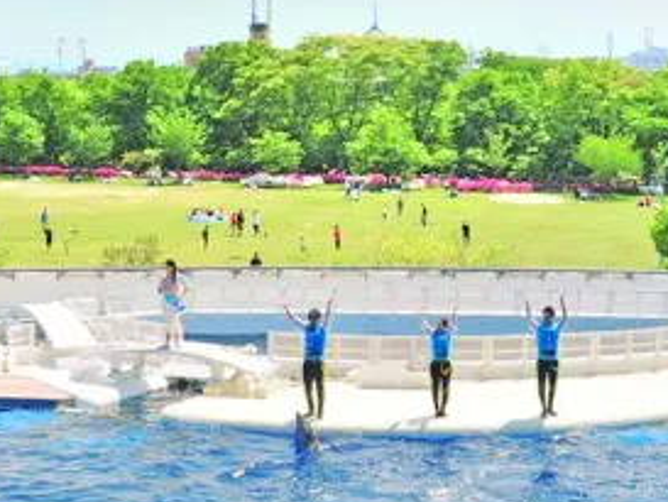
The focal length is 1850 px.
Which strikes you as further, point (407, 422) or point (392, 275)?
point (392, 275)

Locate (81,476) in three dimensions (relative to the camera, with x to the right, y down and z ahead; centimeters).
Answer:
(-314, 281, 2306)

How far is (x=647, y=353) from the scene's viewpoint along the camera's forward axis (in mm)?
28977

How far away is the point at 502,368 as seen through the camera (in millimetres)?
28403

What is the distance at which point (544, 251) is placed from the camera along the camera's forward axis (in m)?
75.1

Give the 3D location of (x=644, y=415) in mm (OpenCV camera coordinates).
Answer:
(4374, 2307, 25843)

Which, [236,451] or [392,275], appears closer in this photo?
[236,451]

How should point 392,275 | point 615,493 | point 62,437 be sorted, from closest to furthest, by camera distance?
point 615,493
point 62,437
point 392,275

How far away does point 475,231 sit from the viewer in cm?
7987

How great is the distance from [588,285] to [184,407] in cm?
1221

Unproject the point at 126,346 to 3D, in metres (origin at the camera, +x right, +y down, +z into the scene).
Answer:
(-3.29, 1.51, 29.31)

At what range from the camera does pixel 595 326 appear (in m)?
35.7

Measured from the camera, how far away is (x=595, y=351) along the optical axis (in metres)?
28.7

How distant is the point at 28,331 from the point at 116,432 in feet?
17.7

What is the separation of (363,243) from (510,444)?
171 feet

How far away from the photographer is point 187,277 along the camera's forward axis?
36.0 m

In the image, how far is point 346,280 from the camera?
36.9m

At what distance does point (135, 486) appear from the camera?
22413 mm

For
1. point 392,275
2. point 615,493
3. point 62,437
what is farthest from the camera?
point 392,275

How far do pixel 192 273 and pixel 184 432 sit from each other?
11998 millimetres

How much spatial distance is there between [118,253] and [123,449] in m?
38.2

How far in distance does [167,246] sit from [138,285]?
3874 cm

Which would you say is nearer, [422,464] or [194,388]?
[422,464]
